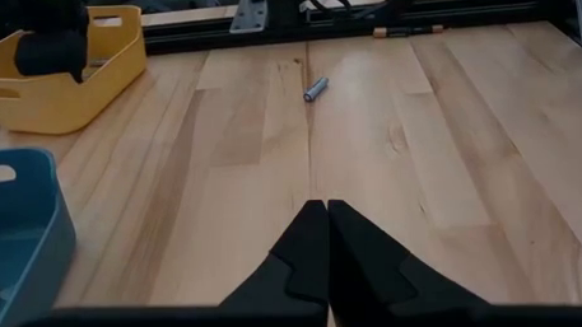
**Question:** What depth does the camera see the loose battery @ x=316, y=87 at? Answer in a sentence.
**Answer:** By my estimate, the loose battery @ x=316, y=87 is 46.2 centimeters from the camera.

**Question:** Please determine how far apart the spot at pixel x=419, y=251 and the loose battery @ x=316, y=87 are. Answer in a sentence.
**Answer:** The real-world distance between the spot at pixel x=419, y=251 and the loose battery @ x=316, y=87 is approximately 23.3 centimeters.

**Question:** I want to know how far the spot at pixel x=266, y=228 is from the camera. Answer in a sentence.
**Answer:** The distance from the camera to the spot at pixel x=266, y=228 is 32.3 centimeters.

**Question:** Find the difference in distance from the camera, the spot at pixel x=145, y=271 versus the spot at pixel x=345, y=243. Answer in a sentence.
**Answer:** The distance from the camera to the spot at pixel x=145, y=271 exceeds that to the spot at pixel x=345, y=243 by 22.1 centimeters.

